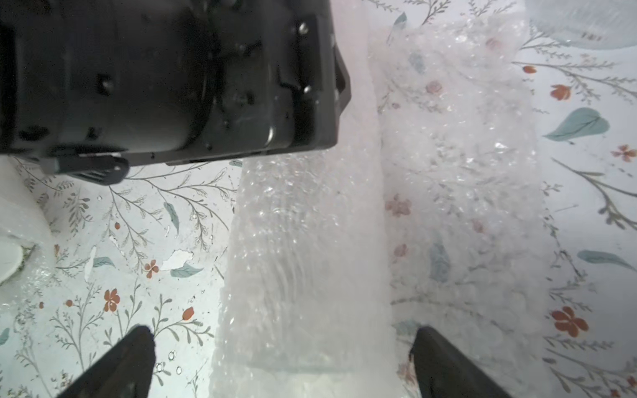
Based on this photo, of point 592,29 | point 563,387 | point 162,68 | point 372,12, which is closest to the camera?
point 162,68

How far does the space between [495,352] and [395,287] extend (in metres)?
0.060

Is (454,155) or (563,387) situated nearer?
(563,387)

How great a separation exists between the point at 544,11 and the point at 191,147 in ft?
0.881

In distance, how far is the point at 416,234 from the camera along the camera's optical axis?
204mm

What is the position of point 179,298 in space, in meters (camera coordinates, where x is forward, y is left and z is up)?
(0.224, 0.116, -0.077)

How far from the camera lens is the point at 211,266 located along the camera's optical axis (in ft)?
0.743

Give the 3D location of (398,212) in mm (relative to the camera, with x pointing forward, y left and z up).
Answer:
(210, -55, -8)

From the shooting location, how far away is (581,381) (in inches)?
6.68

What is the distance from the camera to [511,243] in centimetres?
19.2

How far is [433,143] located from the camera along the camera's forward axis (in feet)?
0.719

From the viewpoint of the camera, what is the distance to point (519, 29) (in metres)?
0.231

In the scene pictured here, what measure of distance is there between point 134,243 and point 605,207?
349mm

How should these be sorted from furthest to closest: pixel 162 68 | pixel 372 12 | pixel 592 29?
pixel 372 12, pixel 592 29, pixel 162 68

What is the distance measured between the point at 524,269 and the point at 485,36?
166 millimetres

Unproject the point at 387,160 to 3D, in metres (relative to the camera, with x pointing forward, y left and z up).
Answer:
(0.222, -0.051, 0.028)

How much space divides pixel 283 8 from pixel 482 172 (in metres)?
0.172

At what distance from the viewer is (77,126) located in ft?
0.215

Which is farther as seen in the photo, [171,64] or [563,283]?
[563,283]

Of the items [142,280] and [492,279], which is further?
[142,280]

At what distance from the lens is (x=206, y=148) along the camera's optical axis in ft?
0.339

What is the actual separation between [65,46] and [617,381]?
0.863 feet

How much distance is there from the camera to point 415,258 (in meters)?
0.200
